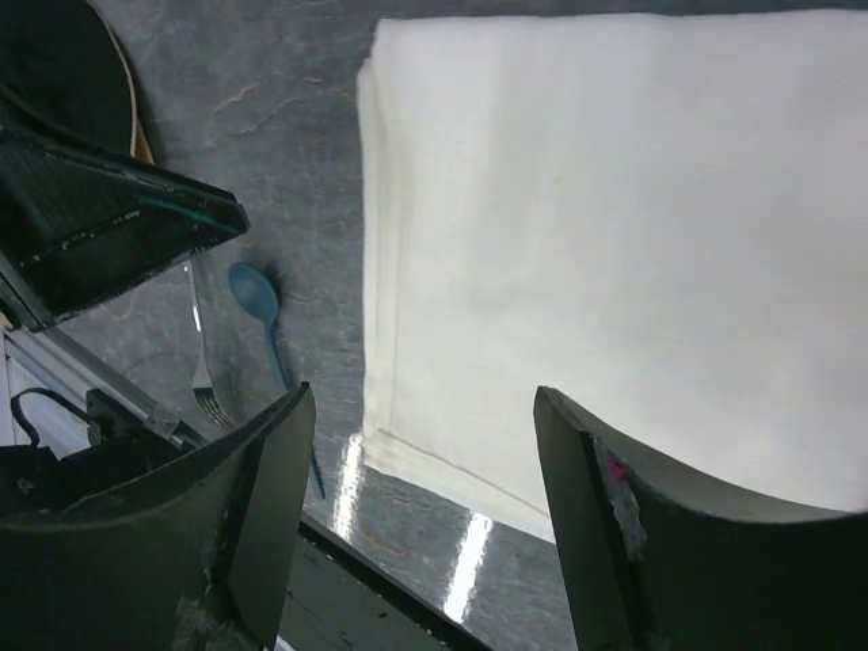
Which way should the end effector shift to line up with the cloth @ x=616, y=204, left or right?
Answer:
right
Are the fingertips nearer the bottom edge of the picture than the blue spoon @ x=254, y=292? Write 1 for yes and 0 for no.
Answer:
1
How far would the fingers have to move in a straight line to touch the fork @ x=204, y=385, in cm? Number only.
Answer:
30.8
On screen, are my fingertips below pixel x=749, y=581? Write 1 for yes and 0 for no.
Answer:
0
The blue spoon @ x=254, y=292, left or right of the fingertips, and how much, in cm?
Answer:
left: 11.6
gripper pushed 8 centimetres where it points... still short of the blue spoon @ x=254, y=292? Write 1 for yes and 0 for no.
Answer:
1
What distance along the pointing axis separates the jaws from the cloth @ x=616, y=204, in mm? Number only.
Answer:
109
